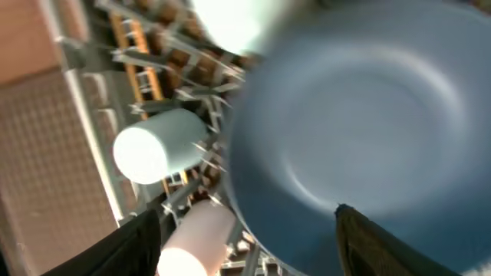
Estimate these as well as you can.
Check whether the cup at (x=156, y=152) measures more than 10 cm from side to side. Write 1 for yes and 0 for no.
0
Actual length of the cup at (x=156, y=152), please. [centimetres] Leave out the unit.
10.4
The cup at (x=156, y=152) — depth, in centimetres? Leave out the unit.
22.8
